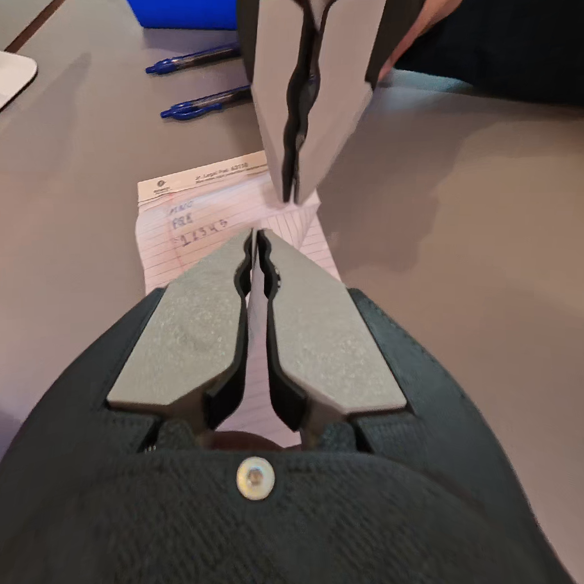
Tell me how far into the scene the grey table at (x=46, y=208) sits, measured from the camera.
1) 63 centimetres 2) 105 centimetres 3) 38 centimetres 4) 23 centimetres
4
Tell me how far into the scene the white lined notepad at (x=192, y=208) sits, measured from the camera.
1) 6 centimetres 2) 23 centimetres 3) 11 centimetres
2
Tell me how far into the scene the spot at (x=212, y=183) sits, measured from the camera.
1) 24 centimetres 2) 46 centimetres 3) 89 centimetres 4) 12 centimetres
1
